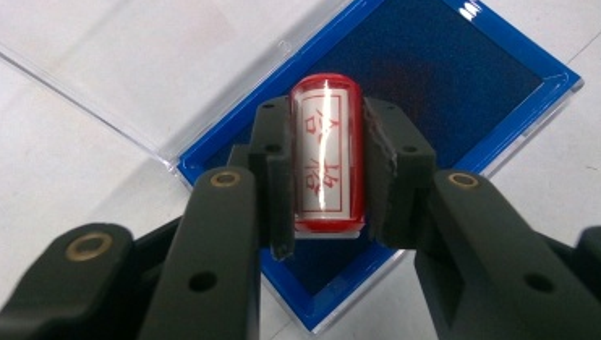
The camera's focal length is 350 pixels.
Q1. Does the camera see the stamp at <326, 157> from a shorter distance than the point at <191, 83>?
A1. yes

